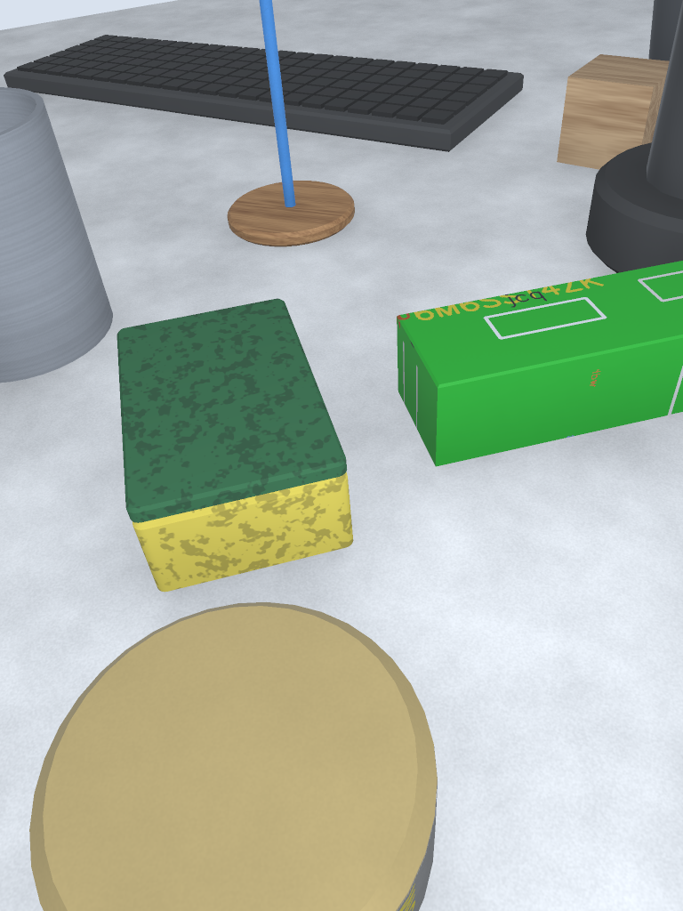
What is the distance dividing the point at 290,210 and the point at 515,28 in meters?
0.431

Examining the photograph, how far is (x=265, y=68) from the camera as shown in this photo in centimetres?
58.7

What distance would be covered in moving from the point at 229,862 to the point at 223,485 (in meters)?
0.098

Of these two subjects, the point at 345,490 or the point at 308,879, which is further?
the point at 345,490

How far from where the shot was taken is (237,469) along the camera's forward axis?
0.689 feet

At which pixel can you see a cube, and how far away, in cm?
[610, 108], 41.6 cm

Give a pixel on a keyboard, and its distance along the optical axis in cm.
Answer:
(308,86), 54.4 cm

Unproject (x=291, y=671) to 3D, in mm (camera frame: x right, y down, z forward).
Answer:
(-11, 49, 165)

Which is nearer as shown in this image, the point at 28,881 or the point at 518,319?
the point at 28,881

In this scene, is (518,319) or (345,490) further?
(518,319)

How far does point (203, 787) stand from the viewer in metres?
0.147

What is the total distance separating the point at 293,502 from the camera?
0.214 m

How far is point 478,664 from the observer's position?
202mm

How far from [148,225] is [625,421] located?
0.970 ft

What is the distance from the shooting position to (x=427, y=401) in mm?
252

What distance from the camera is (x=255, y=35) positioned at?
0.739 metres

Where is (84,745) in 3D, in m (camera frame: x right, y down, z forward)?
(-0.055, 0.062, 0.156)

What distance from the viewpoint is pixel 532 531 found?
23.6 cm

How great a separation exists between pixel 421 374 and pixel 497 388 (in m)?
0.027
